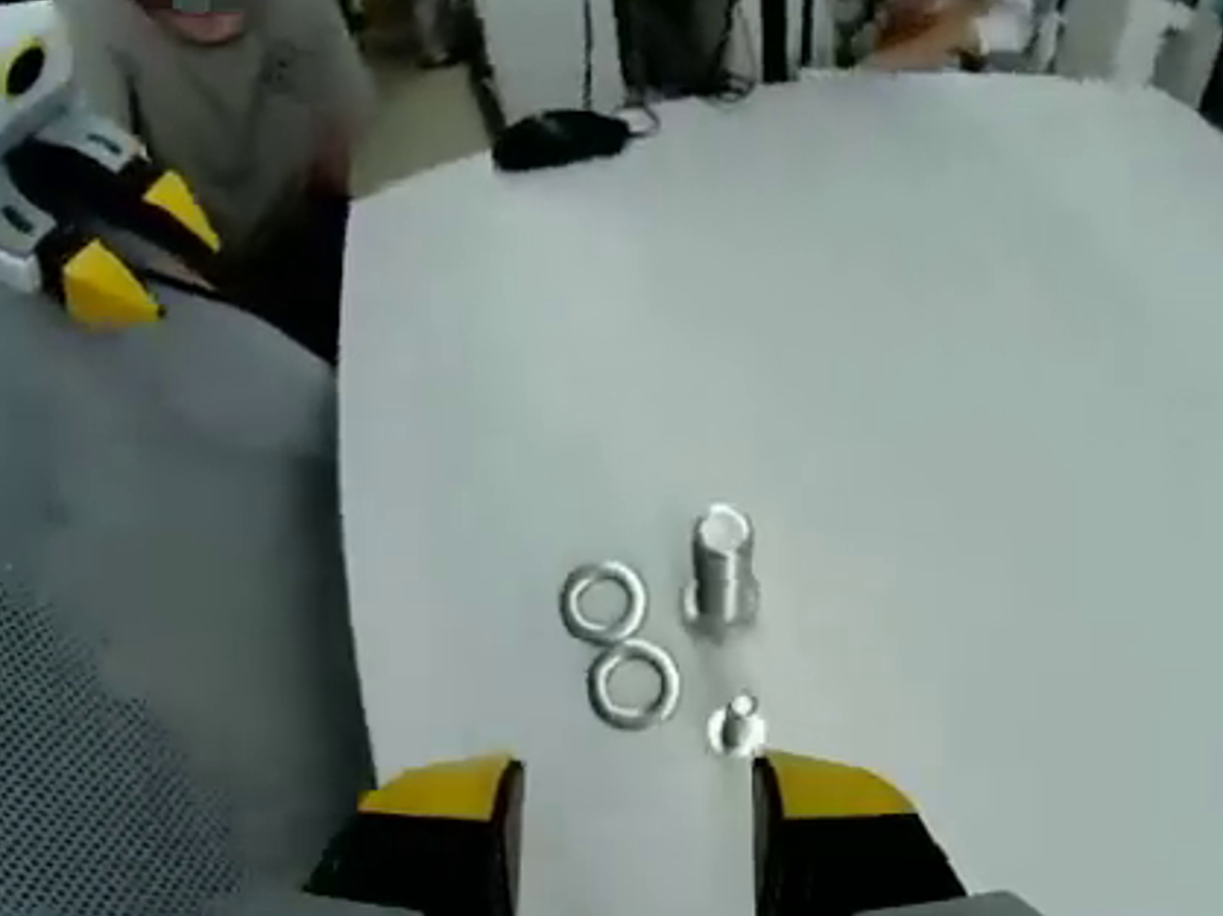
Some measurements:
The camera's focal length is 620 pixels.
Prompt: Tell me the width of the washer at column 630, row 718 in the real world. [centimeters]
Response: I'd say 3.6cm.

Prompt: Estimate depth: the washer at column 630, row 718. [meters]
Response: I'd estimate 0.226m.

